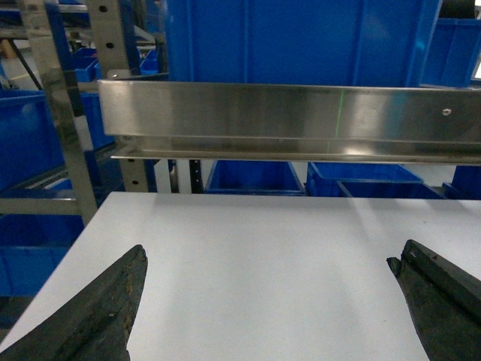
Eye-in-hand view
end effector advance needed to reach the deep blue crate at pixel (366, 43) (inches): 13
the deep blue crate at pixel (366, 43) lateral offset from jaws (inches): right: 5
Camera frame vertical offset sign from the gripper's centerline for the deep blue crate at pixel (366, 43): up
